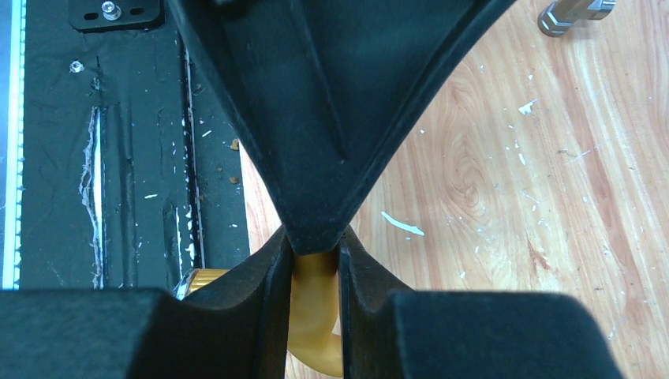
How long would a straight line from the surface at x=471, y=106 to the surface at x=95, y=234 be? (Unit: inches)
11.5 inches.
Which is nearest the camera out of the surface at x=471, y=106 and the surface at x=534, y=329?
The surface at x=534, y=329.
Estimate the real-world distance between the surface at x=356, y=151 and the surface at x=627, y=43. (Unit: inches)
12.9 inches.
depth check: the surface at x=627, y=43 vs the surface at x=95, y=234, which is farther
The surface at x=627, y=43.
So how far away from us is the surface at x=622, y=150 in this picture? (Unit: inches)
10.3 inches.
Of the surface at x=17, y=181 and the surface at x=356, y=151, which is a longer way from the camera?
The surface at x=17, y=181.
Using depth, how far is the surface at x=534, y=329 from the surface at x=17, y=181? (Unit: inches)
12.7 inches.
